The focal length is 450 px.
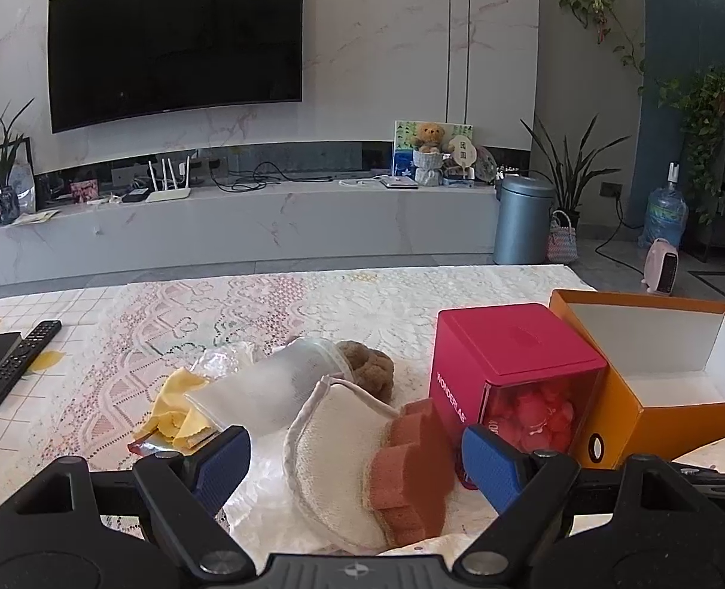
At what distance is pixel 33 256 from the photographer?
5.481 ft

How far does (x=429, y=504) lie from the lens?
28.8 cm

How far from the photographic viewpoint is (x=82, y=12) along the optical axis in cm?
140.3

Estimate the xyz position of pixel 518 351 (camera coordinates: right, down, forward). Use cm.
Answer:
(12.5, 4.4, 34.0)

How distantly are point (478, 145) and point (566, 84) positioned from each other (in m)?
0.64

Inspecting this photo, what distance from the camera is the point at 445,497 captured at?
34.5 centimetres

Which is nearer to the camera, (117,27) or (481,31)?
(117,27)

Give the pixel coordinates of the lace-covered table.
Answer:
(264, 310)

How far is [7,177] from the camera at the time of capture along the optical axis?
160.7 cm

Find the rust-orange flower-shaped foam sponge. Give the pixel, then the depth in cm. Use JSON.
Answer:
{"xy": [414, 475], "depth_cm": 28.3}

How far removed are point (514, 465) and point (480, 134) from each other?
221.3 cm

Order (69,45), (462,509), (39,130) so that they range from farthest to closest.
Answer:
(39,130)
(69,45)
(462,509)

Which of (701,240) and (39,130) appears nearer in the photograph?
(39,130)

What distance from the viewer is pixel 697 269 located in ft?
6.88

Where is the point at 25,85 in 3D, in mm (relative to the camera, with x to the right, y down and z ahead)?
(-1617, -1059, 1528)

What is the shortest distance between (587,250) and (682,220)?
0.71m

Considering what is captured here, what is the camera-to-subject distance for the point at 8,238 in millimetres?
1608

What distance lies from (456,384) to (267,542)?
0.20 metres

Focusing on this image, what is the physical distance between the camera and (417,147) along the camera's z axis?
78.61 inches
